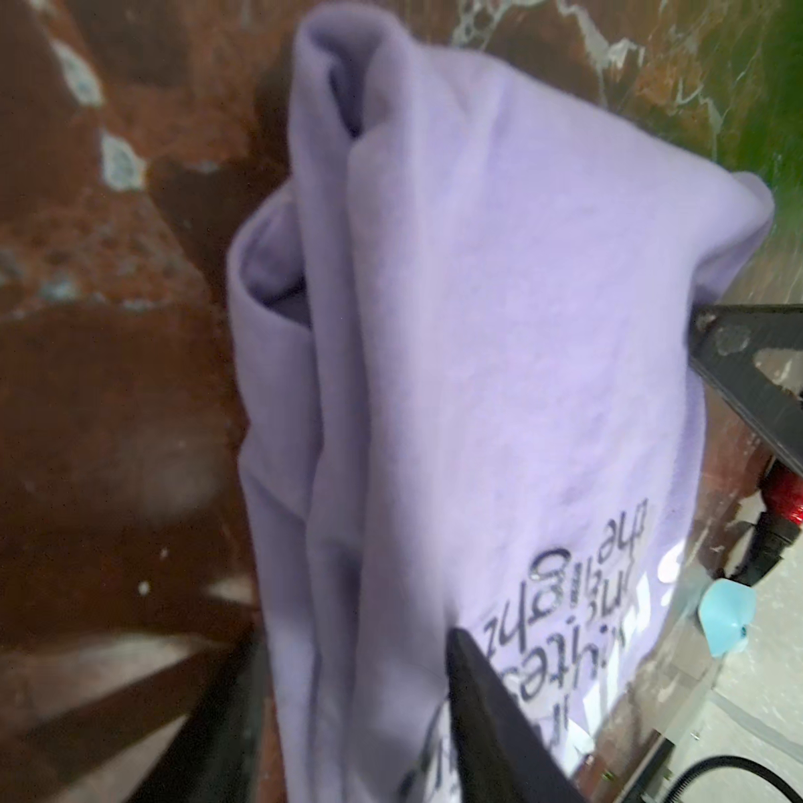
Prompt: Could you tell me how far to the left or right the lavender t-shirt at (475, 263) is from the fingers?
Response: About 0.021 metres right, I think.

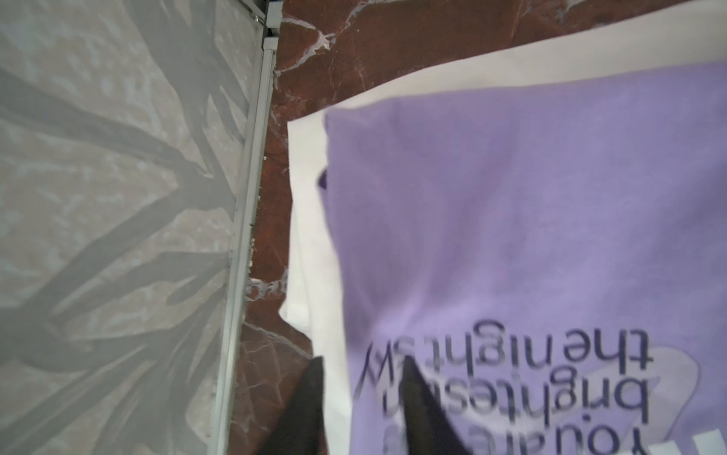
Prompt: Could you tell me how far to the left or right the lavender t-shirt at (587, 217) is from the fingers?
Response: About 0.100 metres right, I think.

